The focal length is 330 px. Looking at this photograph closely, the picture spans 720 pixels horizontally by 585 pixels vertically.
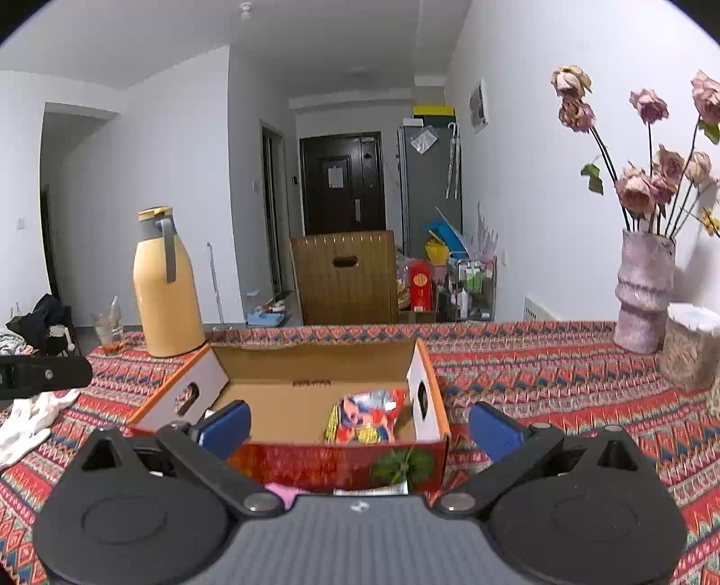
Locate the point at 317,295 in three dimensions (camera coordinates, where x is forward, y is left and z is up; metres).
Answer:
(1.227, 0.164, 0.108)

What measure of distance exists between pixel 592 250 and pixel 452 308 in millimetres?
1243

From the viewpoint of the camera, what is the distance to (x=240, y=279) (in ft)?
9.31

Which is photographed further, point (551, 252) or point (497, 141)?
point (497, 141)

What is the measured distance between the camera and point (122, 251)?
2.76 m

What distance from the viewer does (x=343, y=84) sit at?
3.52m

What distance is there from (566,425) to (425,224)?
9.221ft

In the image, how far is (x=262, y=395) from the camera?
0.48 meters

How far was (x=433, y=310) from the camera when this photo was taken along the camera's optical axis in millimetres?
2005

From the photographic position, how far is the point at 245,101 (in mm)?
2587

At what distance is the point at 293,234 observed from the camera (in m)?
4.37

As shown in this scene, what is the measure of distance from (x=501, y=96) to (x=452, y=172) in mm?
1332

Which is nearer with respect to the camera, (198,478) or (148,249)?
(198,478)

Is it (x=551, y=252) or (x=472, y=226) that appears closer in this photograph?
(x=551, y=252)

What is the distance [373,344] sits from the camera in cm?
47.9

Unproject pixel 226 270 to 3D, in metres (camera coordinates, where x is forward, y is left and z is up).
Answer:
(2.774, 1.194, 0.483)

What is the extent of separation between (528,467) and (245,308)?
3.10 metres

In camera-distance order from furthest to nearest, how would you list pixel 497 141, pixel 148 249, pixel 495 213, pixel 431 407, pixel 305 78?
pixel 305 78, pixel 495 213, pixel 497 141, pixel 148 249, pixel 431 407

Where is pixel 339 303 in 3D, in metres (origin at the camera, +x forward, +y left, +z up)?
(1.248, 0.082, 0.081)

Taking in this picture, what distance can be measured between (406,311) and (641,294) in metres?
1.46

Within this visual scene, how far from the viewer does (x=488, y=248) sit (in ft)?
6.92

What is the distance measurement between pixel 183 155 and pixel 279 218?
5.303 ft

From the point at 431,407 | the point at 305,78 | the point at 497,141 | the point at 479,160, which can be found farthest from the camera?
the point at 305,78
